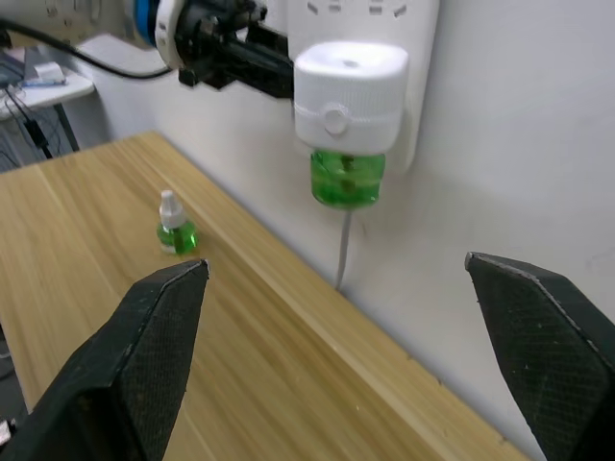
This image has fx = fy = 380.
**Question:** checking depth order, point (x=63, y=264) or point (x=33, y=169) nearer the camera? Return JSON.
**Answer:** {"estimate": "point (x=63, y=264)"}

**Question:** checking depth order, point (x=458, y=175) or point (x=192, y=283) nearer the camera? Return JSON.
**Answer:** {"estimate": "point (x=192, y=283)"}

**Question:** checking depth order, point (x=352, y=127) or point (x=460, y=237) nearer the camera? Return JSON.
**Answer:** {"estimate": "point (x=352, y=127)"}

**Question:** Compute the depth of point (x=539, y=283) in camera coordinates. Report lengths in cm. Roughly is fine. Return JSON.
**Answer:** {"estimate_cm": 7}

